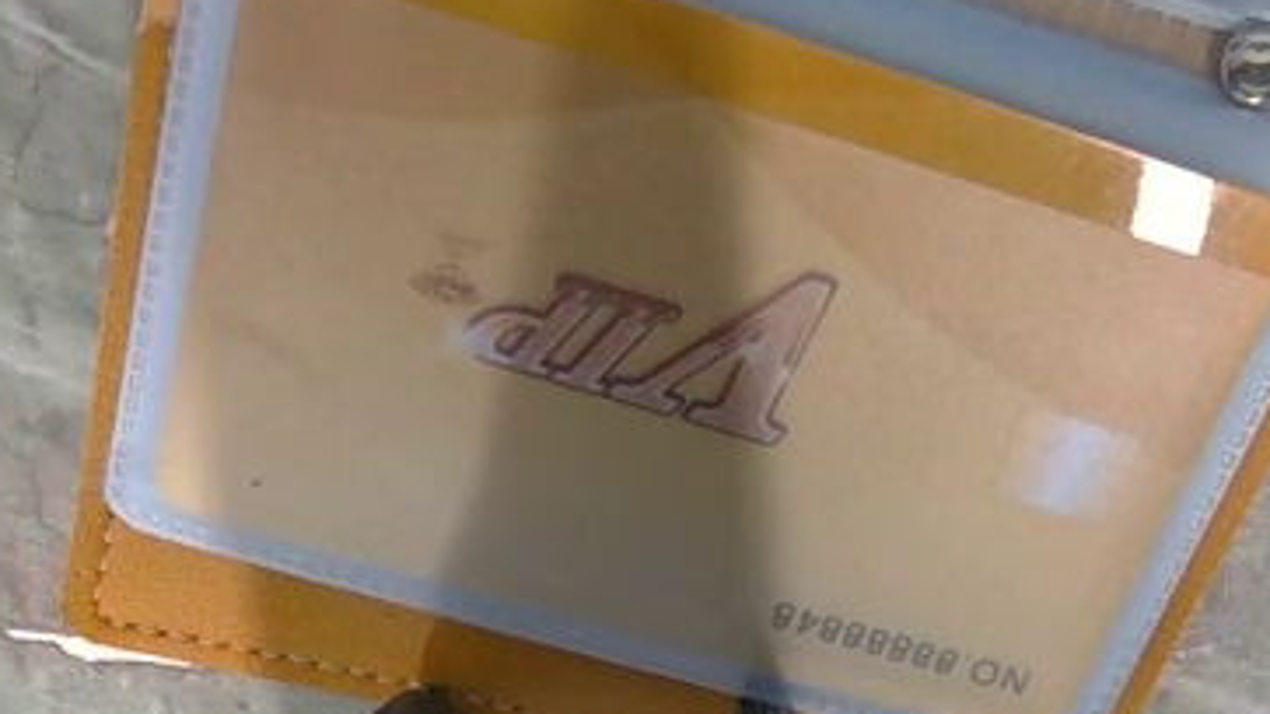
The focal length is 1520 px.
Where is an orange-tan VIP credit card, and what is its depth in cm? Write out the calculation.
Position in the image: (694, 351)
Opposite edges: (160, 183), (1201, 522)
Size in pixels = sqrt((1201 - 160)**2 + (522 - 183)**2) = 1095 px
Real size ~ 9.2 cm
Distance from the camera = focal length * real size / size in pixels = 1520 * 9.2 / 1095 = 12.8 cm
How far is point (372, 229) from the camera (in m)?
0.121
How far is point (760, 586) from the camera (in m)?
0.136
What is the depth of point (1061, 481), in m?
0.131
